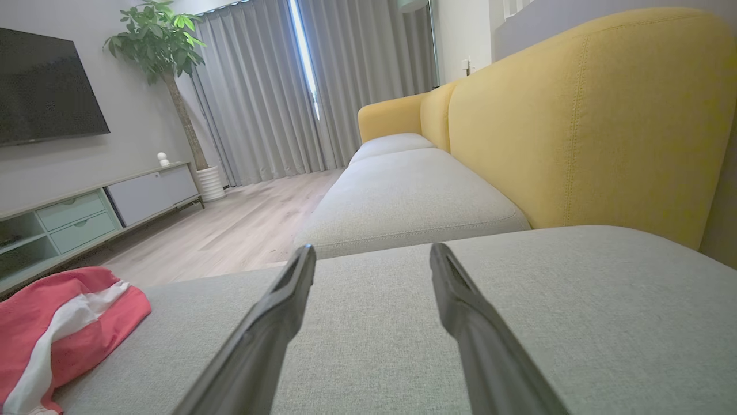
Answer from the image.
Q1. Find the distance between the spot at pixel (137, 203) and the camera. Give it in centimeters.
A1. ~216.8 centimeters

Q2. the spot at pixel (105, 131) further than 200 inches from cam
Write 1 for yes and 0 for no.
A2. 0

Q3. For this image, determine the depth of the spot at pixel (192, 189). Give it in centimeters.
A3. ~278.8 centimeters

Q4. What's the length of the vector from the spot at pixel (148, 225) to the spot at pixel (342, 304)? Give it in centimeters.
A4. ~314.5 centimeters

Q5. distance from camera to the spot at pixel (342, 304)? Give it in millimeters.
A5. ~332 millimeters

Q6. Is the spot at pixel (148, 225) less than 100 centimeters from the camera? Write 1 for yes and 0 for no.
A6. 0

